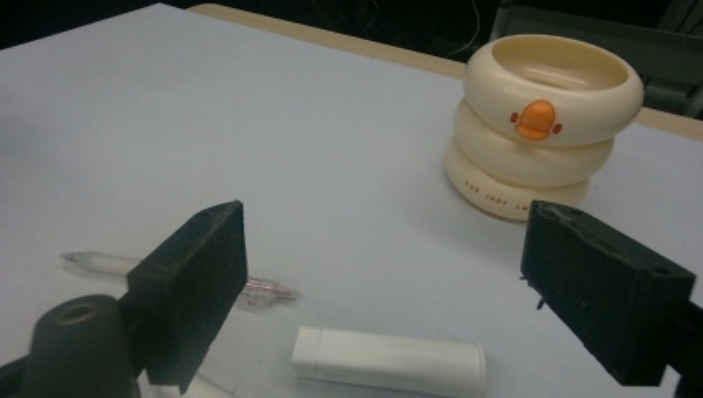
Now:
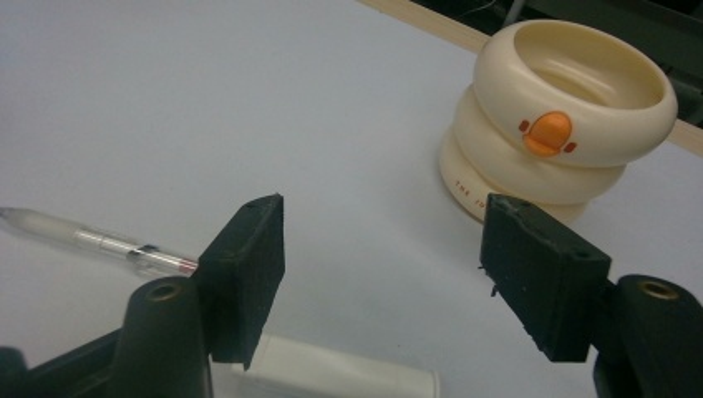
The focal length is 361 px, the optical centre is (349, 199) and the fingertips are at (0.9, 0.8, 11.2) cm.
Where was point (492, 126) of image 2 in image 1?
[488, 126]
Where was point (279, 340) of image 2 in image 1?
[331, 331]
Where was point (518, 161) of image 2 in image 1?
[516, 152]
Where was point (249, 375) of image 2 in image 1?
[308, 362]
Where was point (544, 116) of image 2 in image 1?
[530, 106]
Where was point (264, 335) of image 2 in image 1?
[314, 329]
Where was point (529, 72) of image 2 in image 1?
[510, 74]
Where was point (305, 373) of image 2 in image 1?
[360, 355]
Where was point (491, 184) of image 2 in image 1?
[498, 178]
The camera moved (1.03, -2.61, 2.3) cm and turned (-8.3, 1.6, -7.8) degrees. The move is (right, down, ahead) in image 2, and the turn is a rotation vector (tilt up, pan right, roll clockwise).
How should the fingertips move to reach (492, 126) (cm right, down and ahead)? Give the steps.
In image 1: (488, 126)
Lens distortion: small
Corrected for the turn = (488, 126) rotated by (8.3, -1.6, 7.8) degrees = (494, 91)
Shift in y = 91 - 126 = -35 px
Pixels from centre = 91 - 199 = -108 px
Depth = (focal length · move down - pixels from centre · move ahead) / shift = (361 · (-2.61) - (-108) · 2.3) / (-35) = (-942.21 - (-248.4)) / (-35) = -693.81 / (-35) = 19.8 cm
Right of the camera = (x - centre x) · depth / focal length = (492 - 349) · 19.8 / 361 = 7.8 cm
Down from the camera = (y - centre y) · depth / focal length = (126 - 199) · 19.8 / 361 = -4.0 cm
Offset = (right, down, depth) - fingertips = (7.8, -4.0, 19.8) - (0.9, 0.8, 11.2) = (6.9, -4.8, 8.6) cm
Between the fingers? no
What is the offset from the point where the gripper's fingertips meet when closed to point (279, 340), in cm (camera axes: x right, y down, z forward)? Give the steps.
In image 1: (331, 331)
Lens distortion: small
Corrected for the turn = (331, 331) rotated by (8.3, -1.6, 7.8) degrees = (308, 271)
Shift in y = 271 - 340 = -69 px
Pixels from centre = 271 - 199 = 72 px
Depth = (focal length · move down - pixels from centre · move ahead) / shift = (361 · (-2.61) - 72 · 2.3) / (-69) = (-942.21 - 165.6) / (-69) = -1107.81 / (-69) = 16.1 cm
Right of the camera = (x - centre x) · depth / focal length = (279 - 349) · 16.1 / 361 = -3.1 cm
Down from the camera = (y - centre y) · depth / focal length = (340 - 199) · 16.1 / 361 = 6.3 cm
Offset = (right, down, depth) - fingertips = (-3.1, 6.3, 16.1) - (0.9, 0.8, 11.2) = (-4.0, 5.5, 4.9) cm
Between the fingers? no
